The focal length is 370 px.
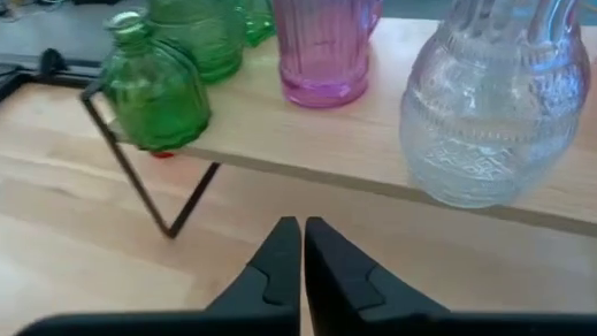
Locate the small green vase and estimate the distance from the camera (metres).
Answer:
[155, 93], 0.225 metres

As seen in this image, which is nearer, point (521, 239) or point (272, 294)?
point (272, 294)

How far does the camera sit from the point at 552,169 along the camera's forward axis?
0.209 m

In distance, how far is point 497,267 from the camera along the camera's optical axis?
1.087 feet

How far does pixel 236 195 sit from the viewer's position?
0.412 meters

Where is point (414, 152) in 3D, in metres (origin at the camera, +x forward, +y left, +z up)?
(0.203, -0.061, 0.008)

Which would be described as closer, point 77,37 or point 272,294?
point 272,294

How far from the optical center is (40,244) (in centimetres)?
38.6

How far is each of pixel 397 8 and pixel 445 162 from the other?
266.3cm

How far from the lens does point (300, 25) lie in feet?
0.740

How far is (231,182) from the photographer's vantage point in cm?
42.4

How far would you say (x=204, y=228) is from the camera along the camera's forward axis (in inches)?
15.10

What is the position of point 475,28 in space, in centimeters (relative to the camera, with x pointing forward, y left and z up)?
(15.3, -7.0, 5.6)

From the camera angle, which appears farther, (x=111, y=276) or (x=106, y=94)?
(x=111, y=276)

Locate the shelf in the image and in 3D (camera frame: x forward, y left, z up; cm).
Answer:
(389,146), at (23.4, -5.5, 1.3)

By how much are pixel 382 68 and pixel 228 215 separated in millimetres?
213

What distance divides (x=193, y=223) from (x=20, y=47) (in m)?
3.114

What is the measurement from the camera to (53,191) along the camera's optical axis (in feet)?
1.440
